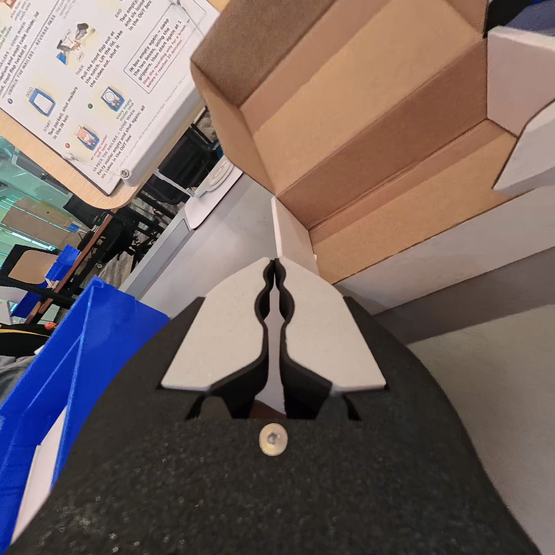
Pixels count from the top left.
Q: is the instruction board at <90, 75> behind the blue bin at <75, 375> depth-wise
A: yes
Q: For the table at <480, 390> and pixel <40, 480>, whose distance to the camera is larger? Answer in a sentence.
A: Of the two, the table at <480, 390> and pixel <40, 480>, the farther is pixel <40, 480>.
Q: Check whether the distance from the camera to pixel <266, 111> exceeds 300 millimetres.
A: no
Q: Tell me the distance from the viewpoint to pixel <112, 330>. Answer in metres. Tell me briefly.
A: The distance from the camera to pixel <112, 330> is 0.22 metres.
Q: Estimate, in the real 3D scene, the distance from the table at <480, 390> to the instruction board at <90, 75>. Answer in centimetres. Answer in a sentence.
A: The segment joining the table at <480, 390> and the instruction board at <90, 75> has a length of 51 centimetres.
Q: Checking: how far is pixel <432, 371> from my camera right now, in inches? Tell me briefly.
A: The depth of pixel <432, 371> is 5 inches.
